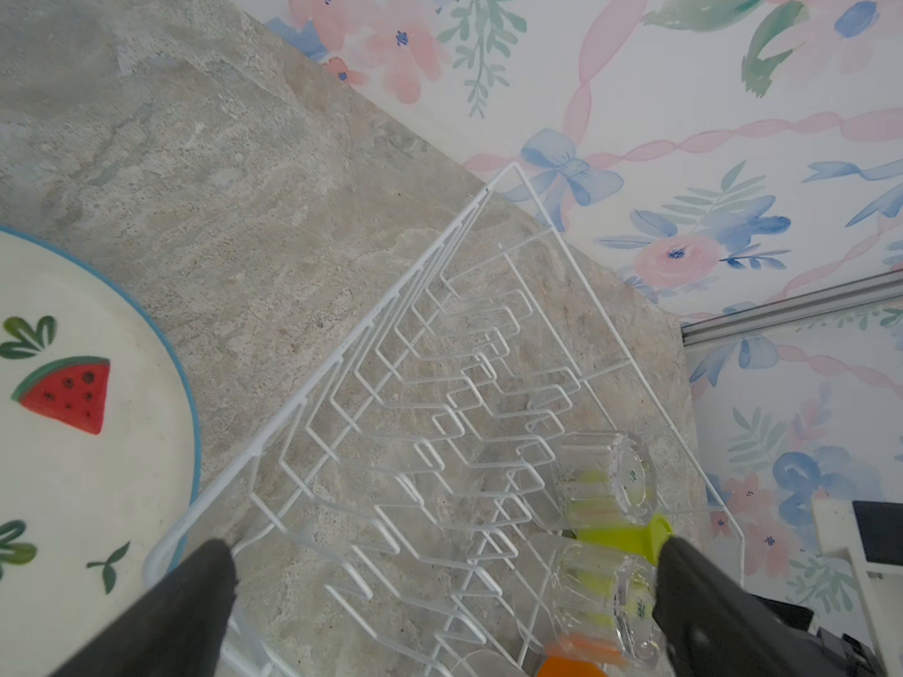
Query: What's the left-right separation from the fingertips to the plate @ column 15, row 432 in centimetres?
Result: 18.2 centimeters to the left
Query: tcp to the plate along the approach axis, how far
Measure in centimetres.
Result: about 8.6 centimeters
